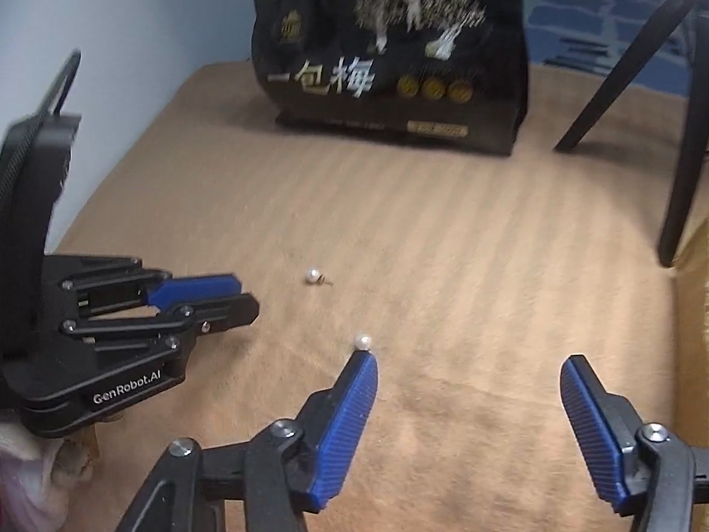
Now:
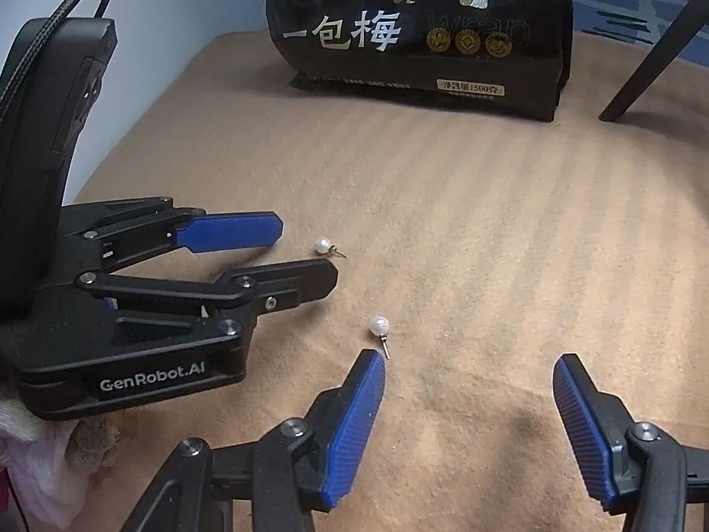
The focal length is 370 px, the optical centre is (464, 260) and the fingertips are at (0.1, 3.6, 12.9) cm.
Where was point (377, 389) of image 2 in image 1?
[369, 390]
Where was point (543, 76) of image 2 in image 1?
[501, 117]
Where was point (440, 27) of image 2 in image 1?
[409, 75]
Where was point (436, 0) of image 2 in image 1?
[405, 50]
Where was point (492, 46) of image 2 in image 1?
[455, 92]
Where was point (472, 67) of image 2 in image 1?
[439, 110]
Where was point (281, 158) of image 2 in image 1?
[270, 194]
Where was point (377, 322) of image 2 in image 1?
[361, 339]
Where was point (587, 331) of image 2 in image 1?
[536, 341]
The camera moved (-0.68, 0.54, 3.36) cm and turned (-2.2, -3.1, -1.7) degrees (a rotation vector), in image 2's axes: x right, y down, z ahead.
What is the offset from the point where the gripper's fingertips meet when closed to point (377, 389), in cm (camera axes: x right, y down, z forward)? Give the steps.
In image 1: (369, 390)
Lens distortion: too large to triangulate
Depth ≈ 11.0 cm
Right of the camera ≈ -2.8 cm
Down from the camera ≈ 4.1 cm
From the fingertips = (right, down, depth) − fingertips = (-2.8, 4.1, 11.0) − (0.1, 3.6, 12.9) = (-2.9, 0.5, -1.9) cm
Between the fingers? maybe
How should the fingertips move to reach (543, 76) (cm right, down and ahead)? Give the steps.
In image 1: (501, 117)
Lens distortion: too large to triangulate
Depth ≈ 20.2 cm
Right of the camera ≈ 4.8 cm
Down from the camera ≈ -11.2 cm
From the fingertips = (right, down, depth) − fingertips = (4.8, -11.2, 20.2) − (0.1, 3.6, 12.9) = (4.7, -14.8, 7.3) cm
Between the fingers? no
